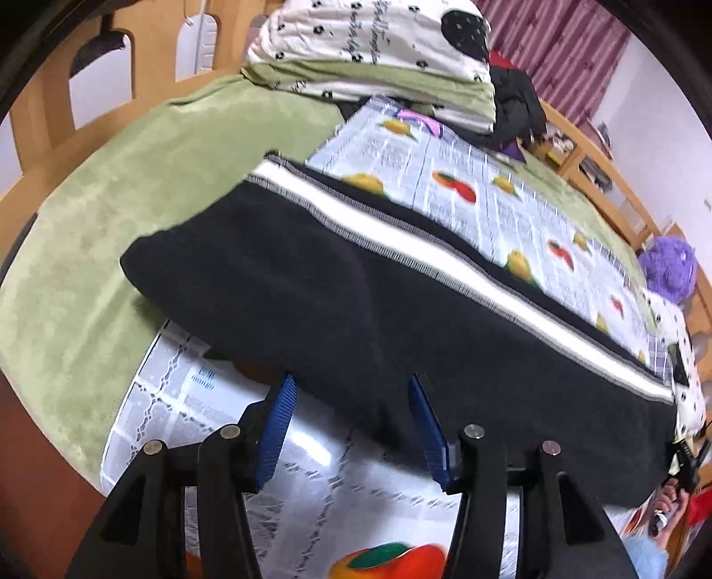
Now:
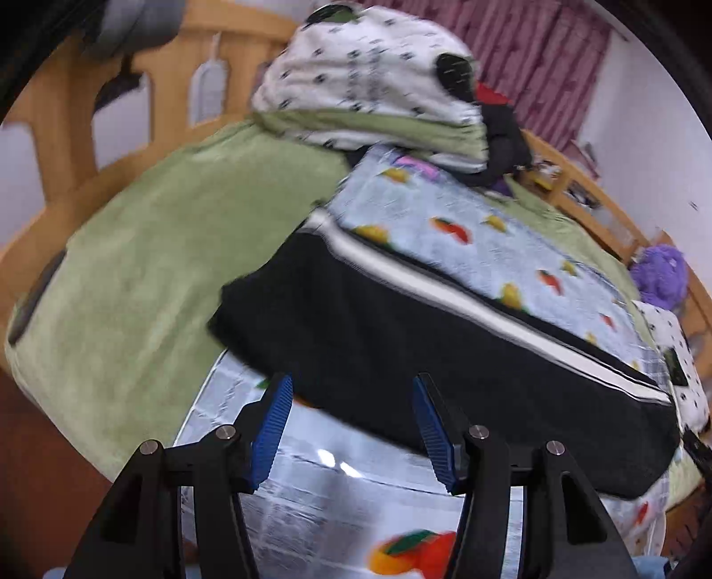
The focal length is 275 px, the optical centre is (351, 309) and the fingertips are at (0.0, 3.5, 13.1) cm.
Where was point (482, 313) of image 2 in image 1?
[482, 285]
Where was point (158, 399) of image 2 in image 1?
[100, 369]
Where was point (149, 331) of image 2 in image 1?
[99, 292]
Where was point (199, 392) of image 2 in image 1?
[141, 362]
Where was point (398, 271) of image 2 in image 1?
[385, 229]
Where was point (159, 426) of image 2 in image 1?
[98, 400]
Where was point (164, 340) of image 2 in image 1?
[112, 301]
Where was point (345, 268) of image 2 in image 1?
[314, 222]
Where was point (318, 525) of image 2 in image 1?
[272, 529]
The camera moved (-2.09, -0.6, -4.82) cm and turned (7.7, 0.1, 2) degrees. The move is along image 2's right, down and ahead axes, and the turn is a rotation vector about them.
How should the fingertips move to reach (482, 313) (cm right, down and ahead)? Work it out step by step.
Match in image 1: (482, 285)
Lens distortion: small
Without the rotation = (482, 285) rotated by (-7.7, -0.1, -2) degrees = (481, 317)
Parallax in y = 317 - 313 = 4 px, too small to triangulate
Depth by eye ~ 31.6 cm
Right of the camera ~ 16.4 cm
Down from the camera ~ 0.5 cm
Offset = (right, down, depth) - fingertips = (16.4, 0.5, 31.6) - (0.0, 3.5, 13.1) = (16.4, -3.0, 18.5) cm
Would closing now pinch that exact spot? no
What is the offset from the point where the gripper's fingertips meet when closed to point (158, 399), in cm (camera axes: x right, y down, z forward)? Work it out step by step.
Match in image 1: (100, 369)
Lens distortion: too large to triangulate
Depth by eye ~ 16.8 cm
Right of the camera ~ -15.1 cm
Down from the camera ~ 7.0 cm
Offset = (right, down, depth) - fingertips = (-15.1, 7.0, 16.8) - (0.0, 3.5, 13.1) = (-15.1, 3.5, 3.7) cm
Would closing now pinch that exact spot? no
